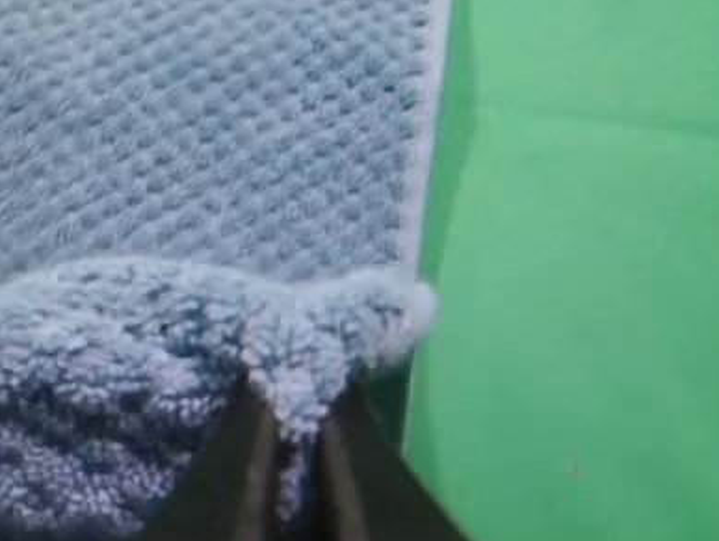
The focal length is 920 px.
Question: Find any towel. Give the pixel, then the depth in cm.
Answer: column 73, row 92, 26.1 cm

